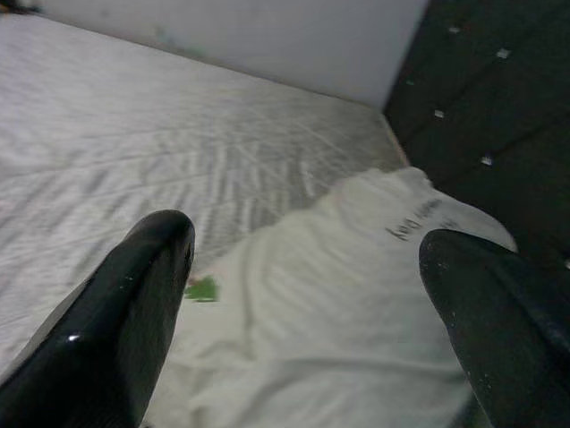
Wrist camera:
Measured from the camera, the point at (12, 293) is 45.6 centimetres away.
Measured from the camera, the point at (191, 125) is 91.0 centimetres away.
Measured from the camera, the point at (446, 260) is 9.0 centimetres away.
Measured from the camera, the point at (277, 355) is 32.2 centimetres away.
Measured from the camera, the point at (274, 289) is 38.0 centimetres away.
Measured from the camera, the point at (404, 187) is 60.2 centimetres away.
